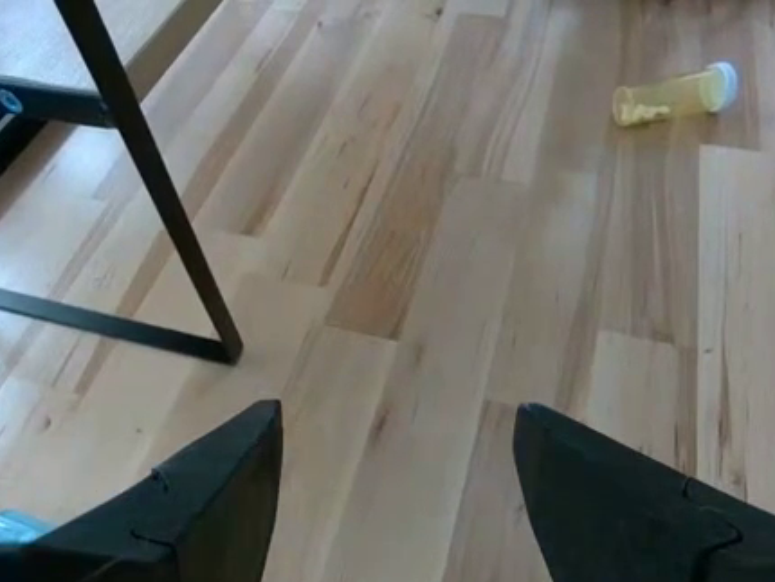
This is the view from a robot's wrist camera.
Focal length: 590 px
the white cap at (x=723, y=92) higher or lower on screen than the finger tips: higher
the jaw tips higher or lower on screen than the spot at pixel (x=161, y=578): higher
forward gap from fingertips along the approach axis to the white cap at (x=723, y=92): 10.1 in
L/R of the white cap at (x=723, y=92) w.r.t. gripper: right
